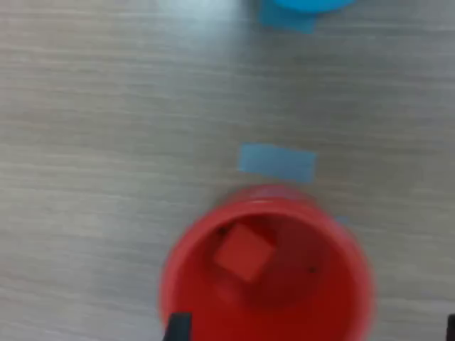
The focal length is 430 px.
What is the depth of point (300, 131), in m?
0.252
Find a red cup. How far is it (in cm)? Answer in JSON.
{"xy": [179, 265], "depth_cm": 19.4}
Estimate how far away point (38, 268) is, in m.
0.286
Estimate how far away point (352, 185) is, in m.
0.256
